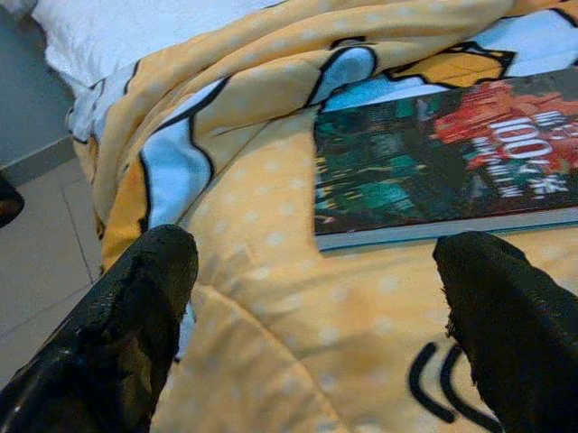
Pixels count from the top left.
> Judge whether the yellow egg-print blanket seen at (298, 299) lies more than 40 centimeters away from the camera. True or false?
false
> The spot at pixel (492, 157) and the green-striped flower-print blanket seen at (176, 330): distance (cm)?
no green-striped flower-print blanket in view
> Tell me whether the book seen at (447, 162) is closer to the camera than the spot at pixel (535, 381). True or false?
false
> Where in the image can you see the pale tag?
not in view
